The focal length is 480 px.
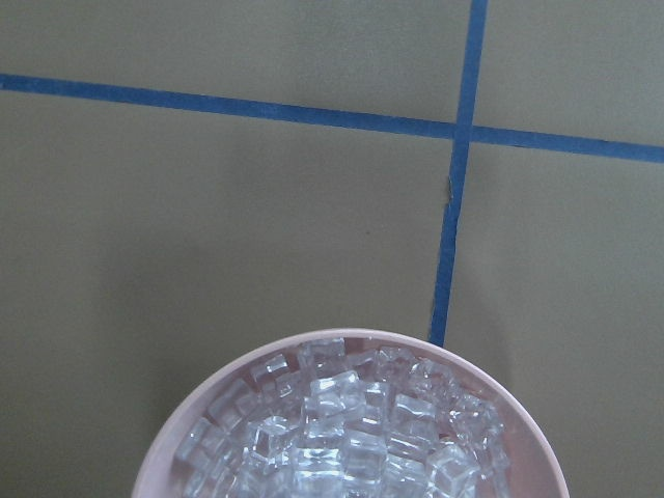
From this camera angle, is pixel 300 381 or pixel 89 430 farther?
pixel 89 430

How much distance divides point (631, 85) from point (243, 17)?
0.804 ft

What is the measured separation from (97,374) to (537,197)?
0.997 ft

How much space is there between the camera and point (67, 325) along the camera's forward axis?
1.012ft

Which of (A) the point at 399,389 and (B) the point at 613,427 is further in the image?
(B) the point at 613,427

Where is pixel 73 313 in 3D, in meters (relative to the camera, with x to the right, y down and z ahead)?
(-0.167, 0.043, 0.308)

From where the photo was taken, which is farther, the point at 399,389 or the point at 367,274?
the point at 367,274

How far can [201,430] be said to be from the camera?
0.250 meters

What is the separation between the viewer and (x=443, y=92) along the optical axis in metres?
0.299

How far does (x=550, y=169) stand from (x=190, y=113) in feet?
0.749

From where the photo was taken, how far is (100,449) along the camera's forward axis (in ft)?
1.027

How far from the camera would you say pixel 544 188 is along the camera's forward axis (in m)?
0.302

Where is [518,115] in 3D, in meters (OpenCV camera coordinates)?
(0.115, -0.082, 0.299)

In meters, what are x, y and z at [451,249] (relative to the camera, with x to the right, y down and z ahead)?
(0.075, 0.001, 0.304)

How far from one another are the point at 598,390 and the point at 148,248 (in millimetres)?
303

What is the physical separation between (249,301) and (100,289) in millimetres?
96

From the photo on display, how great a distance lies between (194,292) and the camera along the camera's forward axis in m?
0.307

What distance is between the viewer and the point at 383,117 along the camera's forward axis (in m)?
0.300

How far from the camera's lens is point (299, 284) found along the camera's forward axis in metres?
0.306

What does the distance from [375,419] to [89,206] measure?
0.713 ft

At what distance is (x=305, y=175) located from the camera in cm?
30.2
